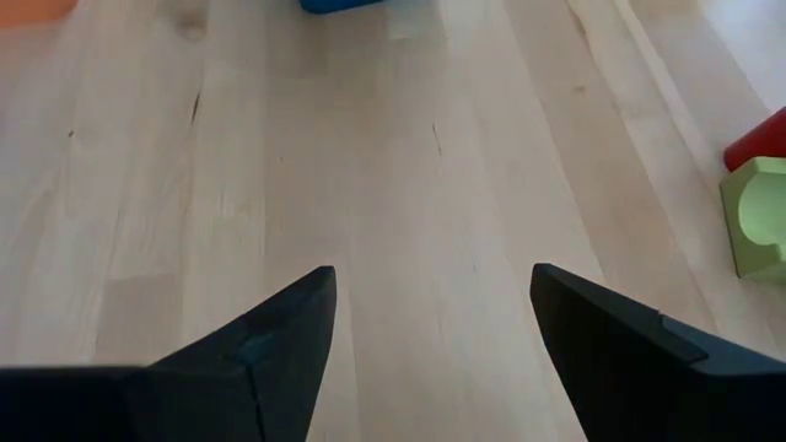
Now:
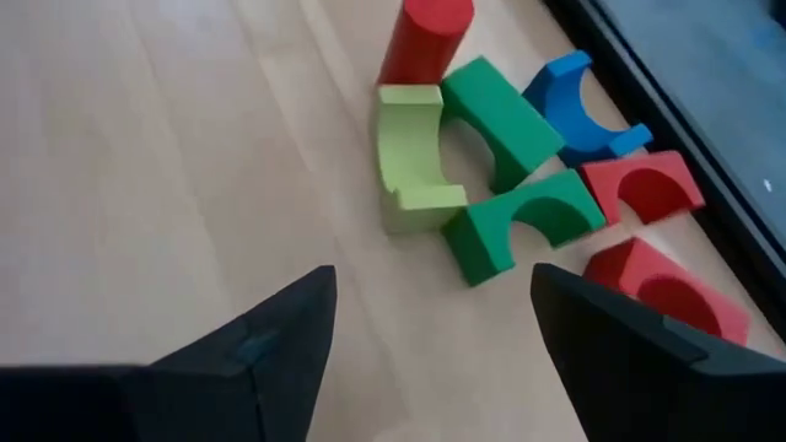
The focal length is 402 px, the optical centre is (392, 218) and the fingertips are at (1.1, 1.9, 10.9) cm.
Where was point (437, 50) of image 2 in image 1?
out of view
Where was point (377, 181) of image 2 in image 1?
[727, 232]
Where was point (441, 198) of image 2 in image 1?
out of view
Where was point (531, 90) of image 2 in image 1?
out of view
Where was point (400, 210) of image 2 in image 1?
[780, 261]
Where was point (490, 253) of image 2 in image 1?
out of view
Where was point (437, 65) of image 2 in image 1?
out of view
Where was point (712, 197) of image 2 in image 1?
out of view
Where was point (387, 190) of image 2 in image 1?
[752, 242]
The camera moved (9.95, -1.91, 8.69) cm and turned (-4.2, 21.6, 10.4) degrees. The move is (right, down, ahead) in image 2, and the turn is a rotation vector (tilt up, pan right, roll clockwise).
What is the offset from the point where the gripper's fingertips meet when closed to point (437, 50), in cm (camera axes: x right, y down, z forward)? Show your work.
Same point in image 1: out of view, so can't triangulate
Depth ≈ 16.5 cm
Right of the camera = (x - centre x) × depth / focal length = (437 - 392) × 16.5 / 402 = 1.8 cm
Down from the camera = (y - centre y) × depth / focal length = (50 - 218) × 16.5 / 402 = -6.9 cm
From the fingertips = (right, down, depth) - fingertips = (1.8, -6.9, 16.5) - (1.1, 1.9, 10.9) = (0.7, -8.8, 5.6) cm
Between the fingers? no
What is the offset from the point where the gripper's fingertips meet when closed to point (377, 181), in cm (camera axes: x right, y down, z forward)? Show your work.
Same point in image 1: (727, 232)
Lens distortion: small
With the camera's turn undone = (727, 232) rotated by (4.2, -21.6, -10.4) degrees = (521, 165)
Shift in x = 521 - 377 = 144 px
Pixels from centre = 521 - 392 = 129 px
Depth = (focal length × move right - pixels from centre × move ahead) / shift = (402 × 9.95 - 129 × 8.69) / 144 = (3999.9 - 1121.01) / 144 = 2878.89 / 144 = 20.0 cm
Right of the camera = (x - centre x) × depth / focal length = (377 - 392) × 20.0 / 402 = -0.7 cm
Down from the camera = (y - centre y) × depth / focal length = (181 - 218) × 20.0 / 402 = -1.8 cm
From the fingertips = (right, down, depth) - fingertips = (-0.7, -1.8, 20.0) - (1.1, 1.9, 10.9) = (-1.8, -3.7, 9.1) cm
Between the fingers? no
